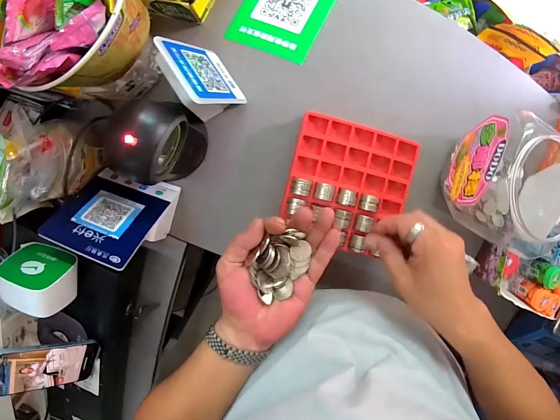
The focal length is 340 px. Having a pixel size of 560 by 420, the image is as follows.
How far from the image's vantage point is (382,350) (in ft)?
1.007

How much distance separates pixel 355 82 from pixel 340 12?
11.1 centimetres

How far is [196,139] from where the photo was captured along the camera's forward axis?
434 mm

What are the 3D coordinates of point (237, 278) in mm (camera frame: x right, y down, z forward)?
(-43, 65, 329)

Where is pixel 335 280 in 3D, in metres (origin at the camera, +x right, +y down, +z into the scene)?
(0.081, 0.104, 0.492)

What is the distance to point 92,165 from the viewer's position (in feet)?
1.418

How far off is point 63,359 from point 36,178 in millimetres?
220

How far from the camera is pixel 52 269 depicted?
327 mm

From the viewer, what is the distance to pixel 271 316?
331 mm

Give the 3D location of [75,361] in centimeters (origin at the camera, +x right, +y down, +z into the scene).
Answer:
(-27.6, 18.3, 35.8)

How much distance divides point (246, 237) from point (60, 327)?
0.990 feet

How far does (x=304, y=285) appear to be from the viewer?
0.340m

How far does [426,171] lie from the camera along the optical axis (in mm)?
463

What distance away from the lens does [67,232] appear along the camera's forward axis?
13.41 inches

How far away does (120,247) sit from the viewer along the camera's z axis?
34.6cm
